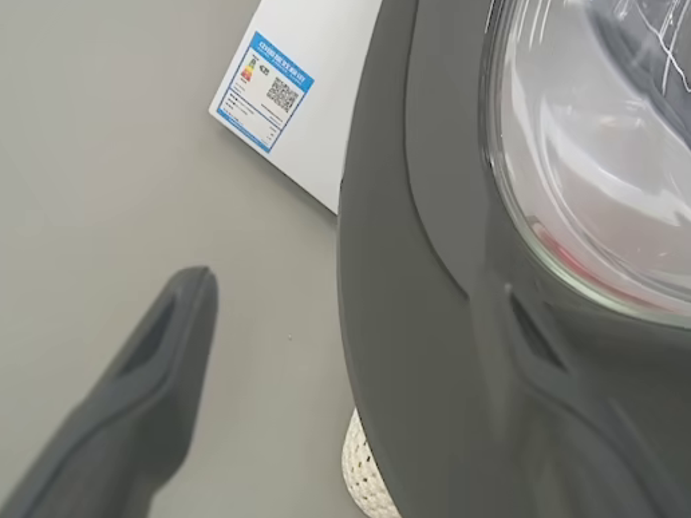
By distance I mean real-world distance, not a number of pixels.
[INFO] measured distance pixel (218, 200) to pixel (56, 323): 185 mm
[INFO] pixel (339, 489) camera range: 534 mm
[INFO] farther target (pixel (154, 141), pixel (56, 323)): Pixel (154, 141)
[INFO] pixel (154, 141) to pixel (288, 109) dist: 133 mm
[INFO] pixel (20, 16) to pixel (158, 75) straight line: 141 mm
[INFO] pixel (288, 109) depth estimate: 589 mm
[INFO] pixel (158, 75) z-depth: 652 mm
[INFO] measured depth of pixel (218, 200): 613 mm
